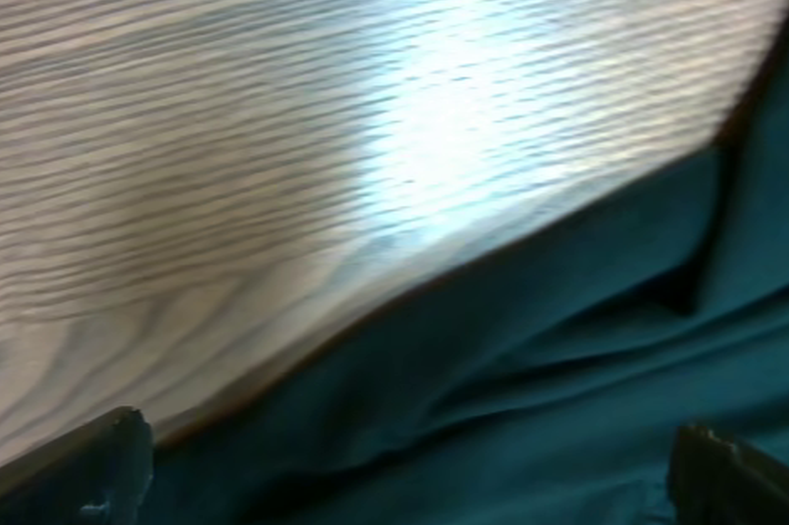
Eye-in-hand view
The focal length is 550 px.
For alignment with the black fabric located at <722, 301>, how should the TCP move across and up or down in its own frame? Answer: 0.108 meters right and 0.028 meters down.
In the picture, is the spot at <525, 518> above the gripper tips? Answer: No.
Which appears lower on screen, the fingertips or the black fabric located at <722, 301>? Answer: The fingertips.
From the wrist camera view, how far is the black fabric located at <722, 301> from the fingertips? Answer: ~0.143 meters.
